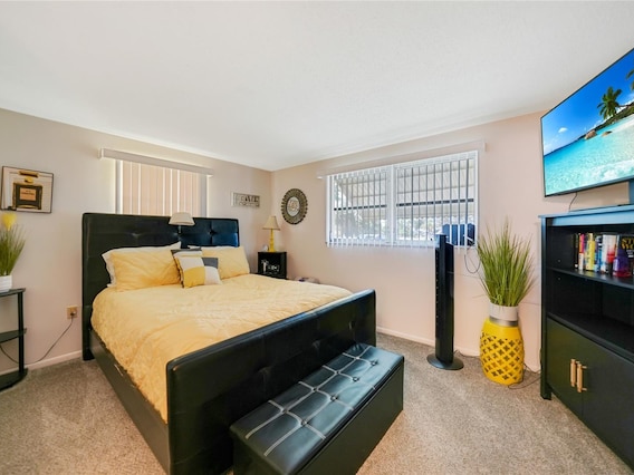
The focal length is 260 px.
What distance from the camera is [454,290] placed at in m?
2.59

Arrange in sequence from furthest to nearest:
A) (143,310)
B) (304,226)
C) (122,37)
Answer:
1. (304,226)
2. (143,310)
3. (122,37)

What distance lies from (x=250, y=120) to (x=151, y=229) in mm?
1656

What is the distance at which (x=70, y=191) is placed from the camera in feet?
8.36

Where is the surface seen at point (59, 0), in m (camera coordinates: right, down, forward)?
(-1.21, -1.12, 1.24)

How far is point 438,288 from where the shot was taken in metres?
2.33

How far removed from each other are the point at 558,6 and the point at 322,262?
3109mm

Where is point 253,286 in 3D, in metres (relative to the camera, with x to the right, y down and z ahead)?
(-0.63, 0.49, 2.61)

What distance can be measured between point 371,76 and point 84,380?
10.8 ft

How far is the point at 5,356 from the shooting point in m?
2.24

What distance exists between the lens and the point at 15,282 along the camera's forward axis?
90.6 inches

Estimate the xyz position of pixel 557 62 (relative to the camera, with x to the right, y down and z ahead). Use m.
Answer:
(1.56, -1.13, 1.65)

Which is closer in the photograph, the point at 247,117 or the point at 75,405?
the point at 75,405

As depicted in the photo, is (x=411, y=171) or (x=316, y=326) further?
(x=411, y=171)

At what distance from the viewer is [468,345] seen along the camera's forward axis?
2.55 m

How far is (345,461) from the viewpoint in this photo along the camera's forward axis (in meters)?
1.22

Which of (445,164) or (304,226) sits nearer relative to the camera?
(445,164)

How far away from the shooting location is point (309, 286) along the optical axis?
2489 mm

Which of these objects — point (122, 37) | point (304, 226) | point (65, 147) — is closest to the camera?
point (122, 37)

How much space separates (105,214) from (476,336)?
3904mm

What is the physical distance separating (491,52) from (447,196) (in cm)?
135

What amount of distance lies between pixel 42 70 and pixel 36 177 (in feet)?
3.48

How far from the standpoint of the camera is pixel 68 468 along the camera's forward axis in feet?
4.48
